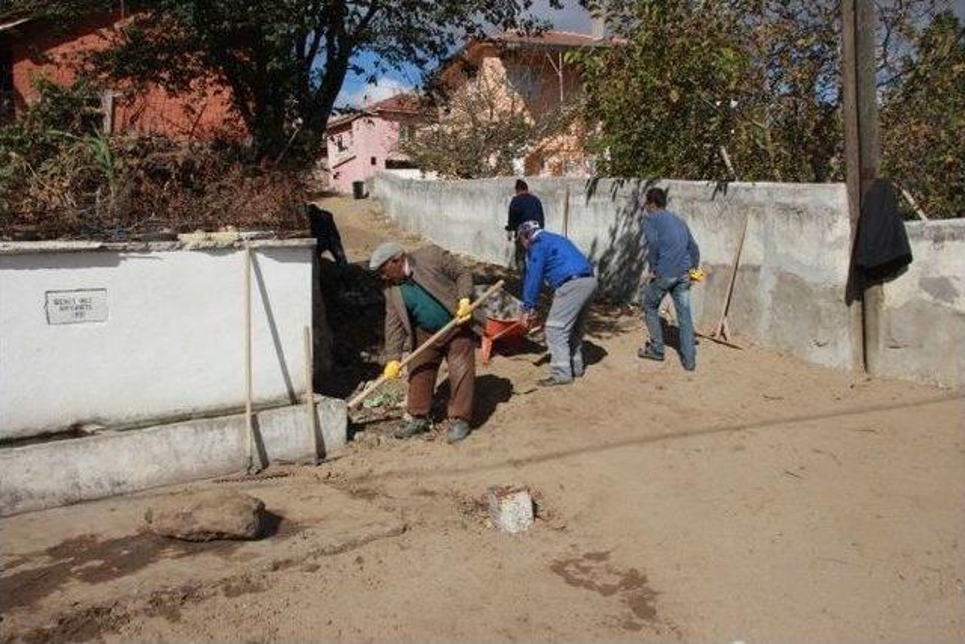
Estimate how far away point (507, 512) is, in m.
4.914
